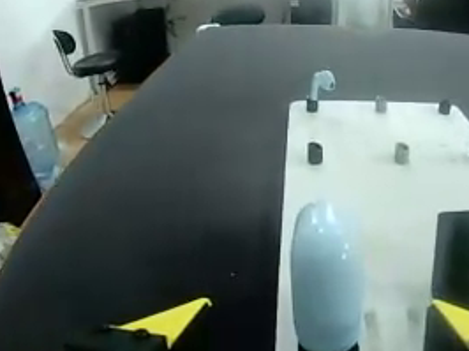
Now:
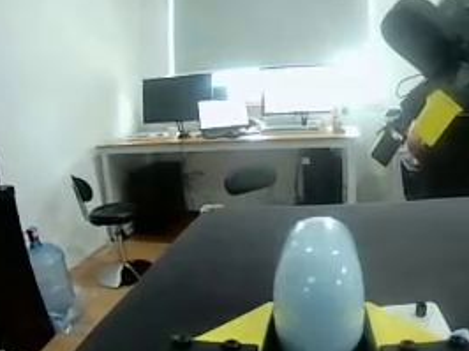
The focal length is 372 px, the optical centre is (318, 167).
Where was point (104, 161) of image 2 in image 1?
[86, 13]
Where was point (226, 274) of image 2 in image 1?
[232, 78]
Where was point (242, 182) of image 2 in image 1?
[229, 18]
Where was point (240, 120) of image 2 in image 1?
out of view
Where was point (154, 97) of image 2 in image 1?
out of view
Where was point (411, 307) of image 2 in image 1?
[432, 110]
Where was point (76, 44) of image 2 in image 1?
out of view
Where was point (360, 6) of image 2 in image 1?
out of view
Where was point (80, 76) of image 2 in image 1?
out of view
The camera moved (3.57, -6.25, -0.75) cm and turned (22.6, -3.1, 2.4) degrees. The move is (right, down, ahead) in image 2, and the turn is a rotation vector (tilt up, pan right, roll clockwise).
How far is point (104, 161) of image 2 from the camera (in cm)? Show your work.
Match in image 1: (86, 13)
Lens distortion: too large to triangulate
Depth by eye ≈ 218.2 cm
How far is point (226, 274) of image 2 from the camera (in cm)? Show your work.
Match in image 1: (232, 78)
Lens distortion: too large to triangulate
Depth by eye ≈ 43.3 cm
